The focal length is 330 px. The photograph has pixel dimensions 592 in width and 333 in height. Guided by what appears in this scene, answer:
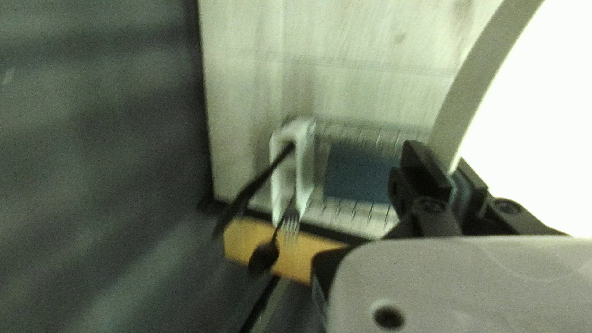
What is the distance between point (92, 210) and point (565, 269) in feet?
1.578

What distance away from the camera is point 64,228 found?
0.399 metres

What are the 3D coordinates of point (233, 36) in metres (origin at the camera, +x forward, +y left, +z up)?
(0.502, 0.092, 0.196)

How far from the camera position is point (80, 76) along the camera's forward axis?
0.383 metres

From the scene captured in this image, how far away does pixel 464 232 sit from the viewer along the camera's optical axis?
120 millimetres

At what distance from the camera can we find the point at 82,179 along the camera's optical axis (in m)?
0.409

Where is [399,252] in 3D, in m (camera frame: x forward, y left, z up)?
(0.078, -0.024, -0.020)

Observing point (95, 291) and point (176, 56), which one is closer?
point (95, 291)

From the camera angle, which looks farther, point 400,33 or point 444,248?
point 400,33

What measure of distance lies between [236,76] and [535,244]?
500 millimetres

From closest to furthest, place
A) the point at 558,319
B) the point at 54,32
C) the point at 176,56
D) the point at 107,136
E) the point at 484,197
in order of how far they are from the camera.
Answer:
the point at 558,319, the point at 484,197, the point at 54,32, the point at 107,136, the point at 176,56

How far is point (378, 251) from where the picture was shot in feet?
0.258

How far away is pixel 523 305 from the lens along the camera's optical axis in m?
0.066

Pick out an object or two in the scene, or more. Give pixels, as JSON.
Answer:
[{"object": "fork", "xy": [290, 224]}, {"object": "dark knife", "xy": [247, 197]}, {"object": "white holder", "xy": [302, 135]}, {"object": "dark spoon", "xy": [264, 257]}, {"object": "dark blue-grey panel", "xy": [360, 173]}]

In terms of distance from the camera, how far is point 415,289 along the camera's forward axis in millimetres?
70

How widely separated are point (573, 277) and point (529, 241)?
11 millimetres

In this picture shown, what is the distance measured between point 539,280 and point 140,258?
0.545 meters

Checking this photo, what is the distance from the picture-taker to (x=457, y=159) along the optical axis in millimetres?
121
